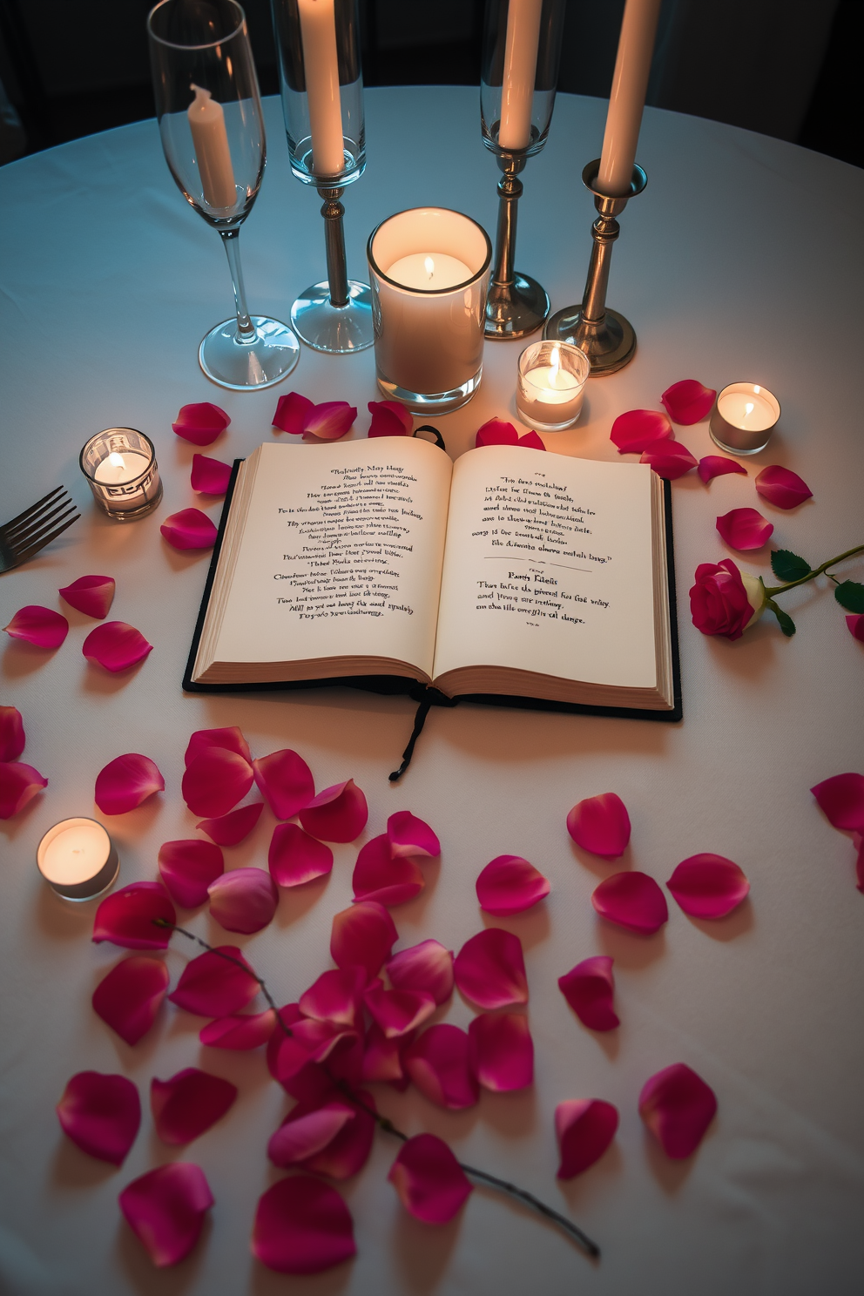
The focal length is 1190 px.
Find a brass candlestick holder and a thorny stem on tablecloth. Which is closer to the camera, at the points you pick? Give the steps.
Brass candlestick holder: pixel (592, 308), depth ≈ 71.8 cm
Thorny stem on tablecloth: pixel (386, 1121), depth ≈ 48.3 cm
Comparison: 48.3 < 71.8
Closer: thorny stem on tablecloth
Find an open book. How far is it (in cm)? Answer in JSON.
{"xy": [444, 577], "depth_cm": 62.2}
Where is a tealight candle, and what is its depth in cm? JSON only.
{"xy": [77, 860], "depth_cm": 53.8}
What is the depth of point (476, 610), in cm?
60.2
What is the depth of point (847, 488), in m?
0.672
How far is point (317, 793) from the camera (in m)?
0.573
